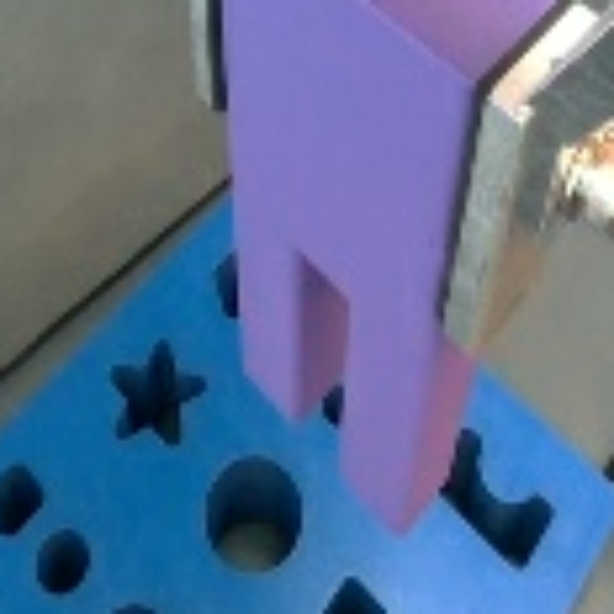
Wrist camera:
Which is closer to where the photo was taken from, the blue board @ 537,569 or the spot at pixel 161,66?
the blue board @ 537,569
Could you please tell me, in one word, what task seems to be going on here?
Insertion
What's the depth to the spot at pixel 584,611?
40.2 centimeters
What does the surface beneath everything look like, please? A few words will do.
A plain greyish-brown surface
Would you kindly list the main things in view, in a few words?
Purple notched block, blue board with shaped holes, metal gripper jaws
